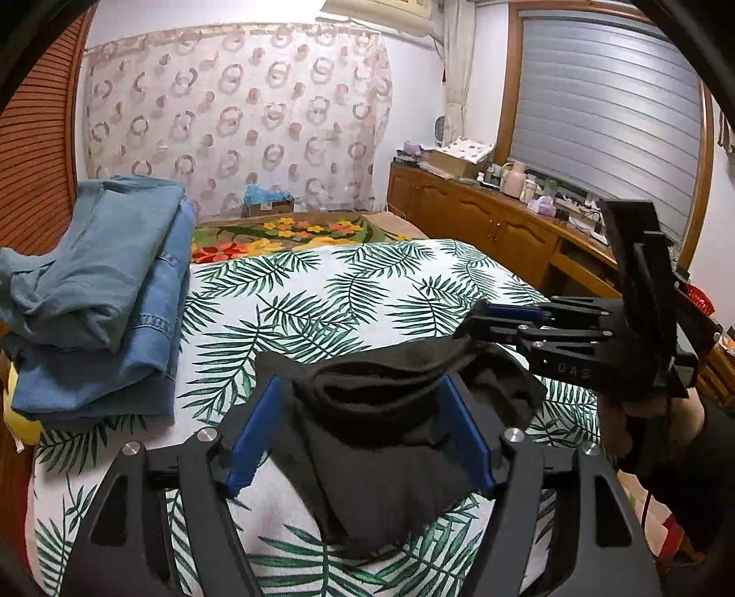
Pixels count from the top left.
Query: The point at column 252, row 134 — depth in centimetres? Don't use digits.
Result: one hundred forty-nine centimetres
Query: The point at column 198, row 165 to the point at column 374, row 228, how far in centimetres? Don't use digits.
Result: one hundred twenty-four centimetres
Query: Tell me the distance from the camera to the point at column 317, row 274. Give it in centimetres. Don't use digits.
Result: thirty-six centimetres
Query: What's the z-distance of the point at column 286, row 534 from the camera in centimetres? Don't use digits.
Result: twelve centimetres
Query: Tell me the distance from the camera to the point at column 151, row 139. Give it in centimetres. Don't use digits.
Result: one hundred seventeen centimetres
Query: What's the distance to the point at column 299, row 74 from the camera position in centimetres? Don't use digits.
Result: one hundred thirty-six centimetres
